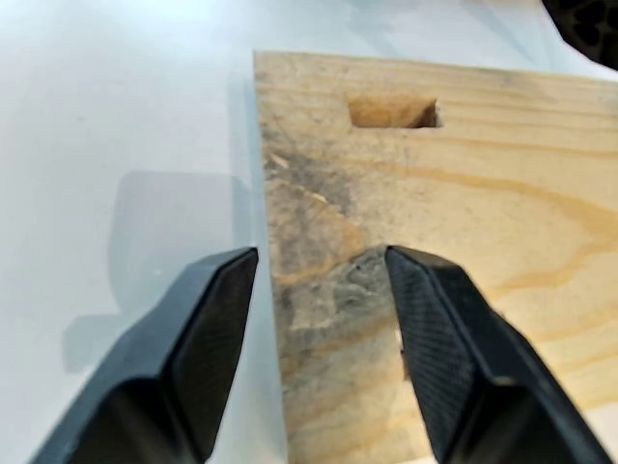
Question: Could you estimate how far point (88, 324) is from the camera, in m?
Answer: Point (88, 324) sits about 0.11 m away.

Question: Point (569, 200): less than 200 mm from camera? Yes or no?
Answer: yes

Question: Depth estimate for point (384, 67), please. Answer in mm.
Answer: That's 135 mm.

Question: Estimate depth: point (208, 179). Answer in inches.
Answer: Close to 5 in.

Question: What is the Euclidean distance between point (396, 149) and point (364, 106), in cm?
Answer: Straight line: 3 cm.

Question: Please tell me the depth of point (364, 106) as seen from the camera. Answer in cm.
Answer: About 13 cm.

